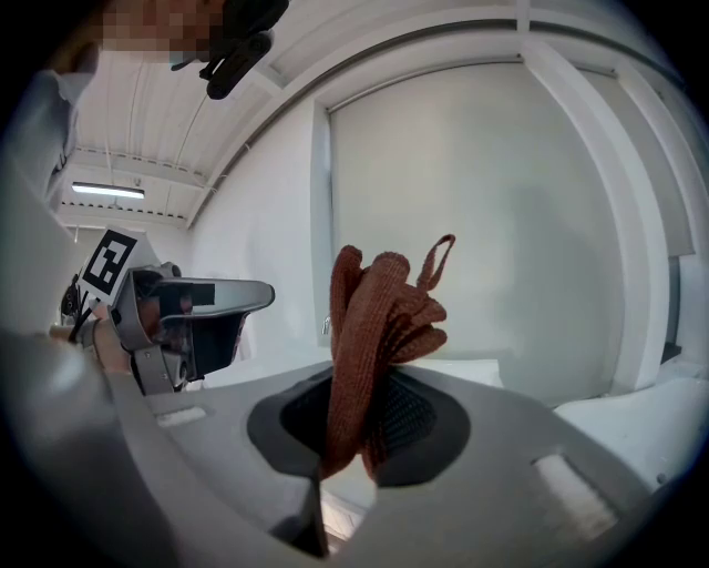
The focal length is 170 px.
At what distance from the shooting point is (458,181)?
63.6 centimetres

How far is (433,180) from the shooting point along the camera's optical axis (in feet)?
2.275

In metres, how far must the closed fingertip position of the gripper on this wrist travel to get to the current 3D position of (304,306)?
0.819

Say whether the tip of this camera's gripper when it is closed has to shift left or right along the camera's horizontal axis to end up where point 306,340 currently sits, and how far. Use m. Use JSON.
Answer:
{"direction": "left", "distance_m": 0.264}

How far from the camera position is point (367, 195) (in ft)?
2.870

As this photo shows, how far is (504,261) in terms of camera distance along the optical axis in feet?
1.798

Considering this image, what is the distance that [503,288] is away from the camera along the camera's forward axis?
549 millimetres

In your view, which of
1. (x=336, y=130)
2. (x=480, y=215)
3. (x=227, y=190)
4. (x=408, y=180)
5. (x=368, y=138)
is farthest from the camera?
(x=227, y=190)

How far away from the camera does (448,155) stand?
650mm

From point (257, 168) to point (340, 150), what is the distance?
0.868 meters

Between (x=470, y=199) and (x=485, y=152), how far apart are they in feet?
0.899

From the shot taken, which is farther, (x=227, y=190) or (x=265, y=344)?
(x=227, y=190)

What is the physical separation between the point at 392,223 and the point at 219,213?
2.234 meters

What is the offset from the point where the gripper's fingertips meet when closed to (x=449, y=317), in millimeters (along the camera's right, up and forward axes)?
(407, -115, 551)

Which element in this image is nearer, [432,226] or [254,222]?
[432,226]

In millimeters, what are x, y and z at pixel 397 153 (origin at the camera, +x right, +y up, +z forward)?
(226, 688, 784)

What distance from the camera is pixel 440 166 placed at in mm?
673

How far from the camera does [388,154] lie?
810mm

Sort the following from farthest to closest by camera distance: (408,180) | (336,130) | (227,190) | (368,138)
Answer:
(227,190) → (336,130) → (368,138) → (408,180)

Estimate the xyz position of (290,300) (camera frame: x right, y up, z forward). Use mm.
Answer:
(-377, -123, 928)

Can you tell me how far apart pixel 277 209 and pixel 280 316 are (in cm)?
71.3

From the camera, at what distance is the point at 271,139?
3.882ft

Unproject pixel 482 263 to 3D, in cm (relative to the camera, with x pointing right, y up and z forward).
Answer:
(52.1, 6.3, 59.5)

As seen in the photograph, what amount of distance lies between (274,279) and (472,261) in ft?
3.576

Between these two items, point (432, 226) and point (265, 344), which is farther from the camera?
point (265, 344)

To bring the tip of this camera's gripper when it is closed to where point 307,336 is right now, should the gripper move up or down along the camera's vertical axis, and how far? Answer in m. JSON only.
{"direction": "down", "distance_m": 0.259}

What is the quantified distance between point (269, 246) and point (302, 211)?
365 mm
